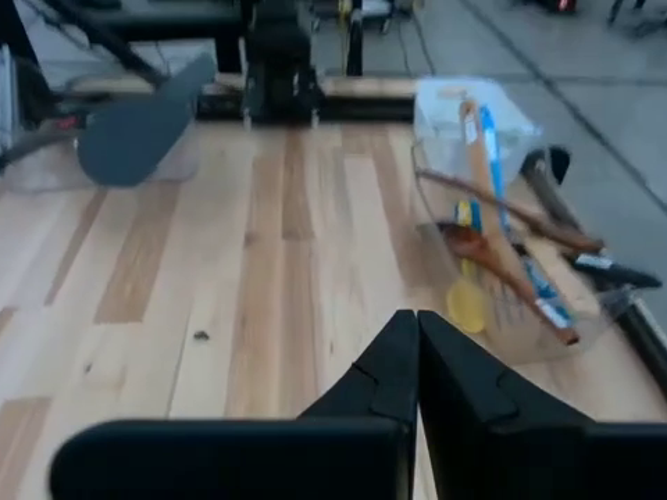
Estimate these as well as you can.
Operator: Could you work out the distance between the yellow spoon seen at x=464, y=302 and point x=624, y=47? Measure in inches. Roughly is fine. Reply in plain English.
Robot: From the yellow spoon seen at x=464, y=302 to point x=624, y=47 it is 179 inches.
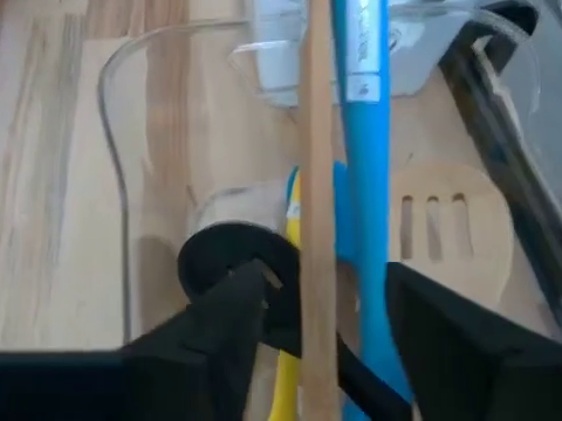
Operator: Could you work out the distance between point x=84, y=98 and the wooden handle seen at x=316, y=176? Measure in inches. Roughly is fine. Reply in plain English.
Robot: From point x=84, y=98 to the wooden handle seen at x=316, y=176 it is 9 inches.
